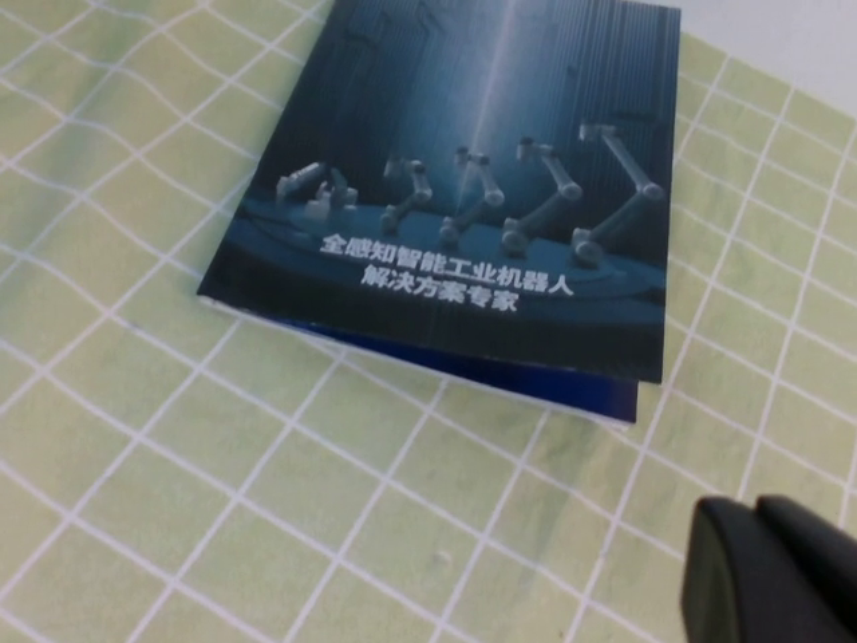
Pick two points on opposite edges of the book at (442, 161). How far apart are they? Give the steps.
Actual size ≈ 22.0 cm
Edges: (280, 120), (668, 219)
Apparent size = sqrt((668 - 280)^2 + (219 - 120)^2) = 400 px
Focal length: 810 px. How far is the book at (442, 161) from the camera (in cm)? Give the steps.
Distance from the camera = focal length * actual size / apparent size = 810 * 22.0 / 400 = 44.5 cm
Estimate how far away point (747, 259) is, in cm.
47.5
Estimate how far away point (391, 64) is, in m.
0.48
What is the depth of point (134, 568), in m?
0.32
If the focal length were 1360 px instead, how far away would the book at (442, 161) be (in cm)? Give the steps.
Distance from the camera = focal length * actual size / apparent size = 1360 * 22.0 / 400 = 74.8 cm
